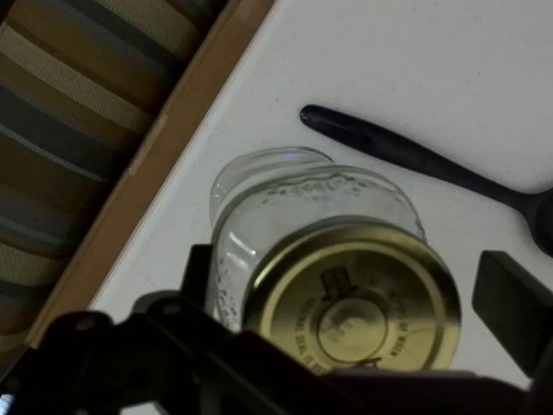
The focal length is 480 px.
depth of the lid seen at column 356, row 299	141 millimeters
est. distance pixel column 463, row 412 to pixel column 53, row 102	322 millimeters
viewer distance to pixel column 0, row 236	343 millimeters
viewer distance to pixel column 53, row 102	327 millimeters
depth of pixel column 45, row 92	325 millimeters
straight-line distance pixel column 0, row 236 to the lid seen at column 356, row 299	300 millimeters
